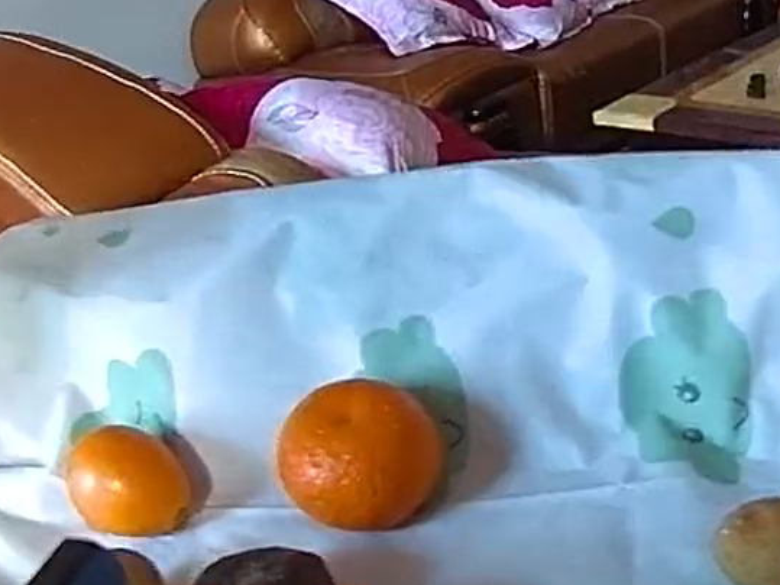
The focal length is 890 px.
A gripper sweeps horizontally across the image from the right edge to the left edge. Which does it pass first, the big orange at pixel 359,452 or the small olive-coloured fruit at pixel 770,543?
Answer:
the small olive-coloured fruit
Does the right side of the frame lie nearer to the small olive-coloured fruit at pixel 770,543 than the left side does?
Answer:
yes
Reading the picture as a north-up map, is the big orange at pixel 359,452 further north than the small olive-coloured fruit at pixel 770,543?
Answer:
yes
